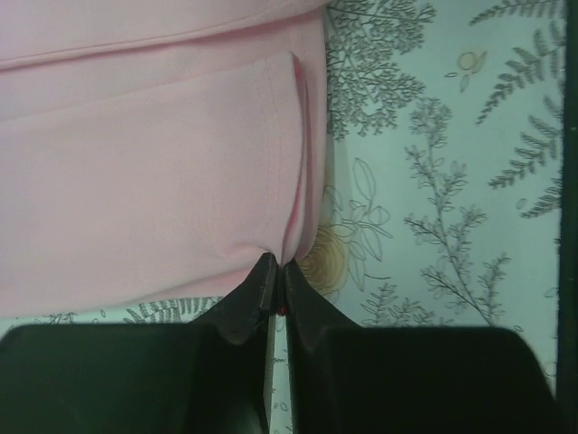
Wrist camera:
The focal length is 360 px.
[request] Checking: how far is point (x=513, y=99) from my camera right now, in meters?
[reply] 0.154 meters
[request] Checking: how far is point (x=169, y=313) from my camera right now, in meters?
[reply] 0.193 meters
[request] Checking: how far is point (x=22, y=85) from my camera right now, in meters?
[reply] 0.191 meters
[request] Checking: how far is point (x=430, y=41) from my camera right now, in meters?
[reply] 0.157 meters
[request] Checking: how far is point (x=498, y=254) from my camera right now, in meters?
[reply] 0.161 meters
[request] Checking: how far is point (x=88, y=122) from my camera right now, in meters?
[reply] 0.186 meters
